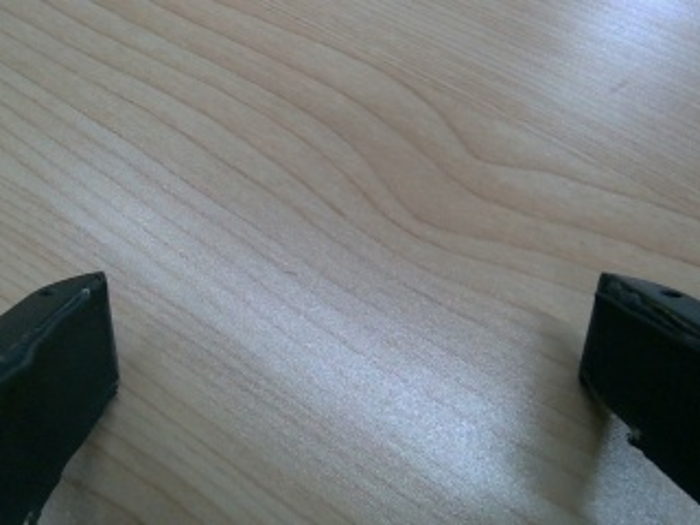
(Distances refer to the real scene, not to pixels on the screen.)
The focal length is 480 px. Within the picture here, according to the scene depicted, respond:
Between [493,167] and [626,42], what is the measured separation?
0.217ft

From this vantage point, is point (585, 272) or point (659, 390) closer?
point (659, 390)

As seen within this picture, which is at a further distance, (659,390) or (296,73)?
(296,73)

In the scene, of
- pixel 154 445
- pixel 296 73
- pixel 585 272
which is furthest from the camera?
pixel 296 73

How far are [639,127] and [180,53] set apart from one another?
0.421 ft

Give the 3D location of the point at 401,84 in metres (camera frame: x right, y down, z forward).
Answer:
(0.014, -0.050, 0.134)

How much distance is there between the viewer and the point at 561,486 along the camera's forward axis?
93mm

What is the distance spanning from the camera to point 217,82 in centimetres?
13.0

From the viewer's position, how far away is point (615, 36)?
0.489 ft

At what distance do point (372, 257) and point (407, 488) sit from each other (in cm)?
4.8

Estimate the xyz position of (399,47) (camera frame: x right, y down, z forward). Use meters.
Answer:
(0.014, -0.063, 0.141)

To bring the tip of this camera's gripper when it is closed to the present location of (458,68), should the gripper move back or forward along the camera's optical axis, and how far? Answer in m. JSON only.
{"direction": "forward", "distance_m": 0.026}

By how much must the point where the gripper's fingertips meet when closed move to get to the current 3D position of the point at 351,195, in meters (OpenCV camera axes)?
(0.002, -0.023, 0.004)

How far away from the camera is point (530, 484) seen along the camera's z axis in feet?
0.305

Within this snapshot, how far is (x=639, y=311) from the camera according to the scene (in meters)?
0.077

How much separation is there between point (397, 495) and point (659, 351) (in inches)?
1.98

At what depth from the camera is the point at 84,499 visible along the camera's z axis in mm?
84

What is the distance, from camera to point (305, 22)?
0.469 ft

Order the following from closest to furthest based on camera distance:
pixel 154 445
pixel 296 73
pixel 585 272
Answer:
pixel 154 445 → pixel 585 272 → pixel 296 73

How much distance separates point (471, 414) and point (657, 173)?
0.264ft

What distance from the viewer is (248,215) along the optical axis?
4.41 inches

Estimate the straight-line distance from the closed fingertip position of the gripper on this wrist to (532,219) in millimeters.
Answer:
48

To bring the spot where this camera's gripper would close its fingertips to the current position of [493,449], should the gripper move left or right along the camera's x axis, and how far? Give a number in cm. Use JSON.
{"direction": "right", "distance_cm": 2.9}

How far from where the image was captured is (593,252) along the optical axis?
0.115 metres

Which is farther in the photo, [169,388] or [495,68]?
[495,68]

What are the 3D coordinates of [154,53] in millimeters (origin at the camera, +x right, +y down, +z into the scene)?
(-57, -61, 133)

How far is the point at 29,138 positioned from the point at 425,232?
0.105 meters
